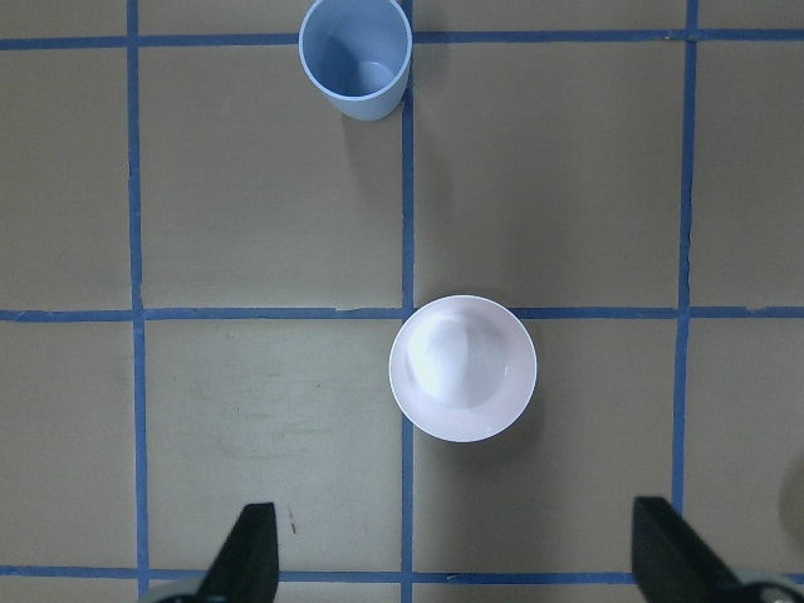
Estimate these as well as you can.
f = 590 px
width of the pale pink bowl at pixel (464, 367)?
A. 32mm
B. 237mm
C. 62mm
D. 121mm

D

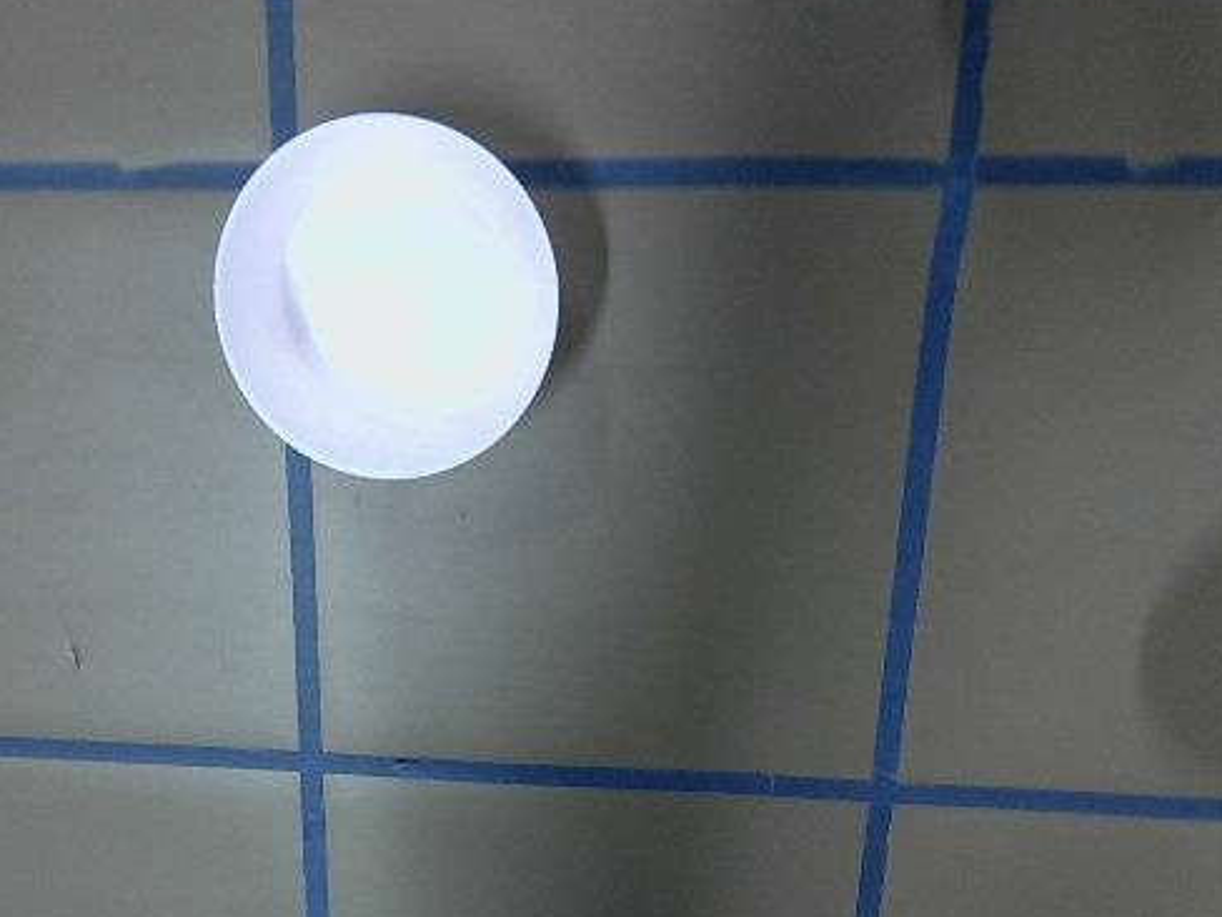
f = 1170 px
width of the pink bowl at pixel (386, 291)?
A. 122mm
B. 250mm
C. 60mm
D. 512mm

A

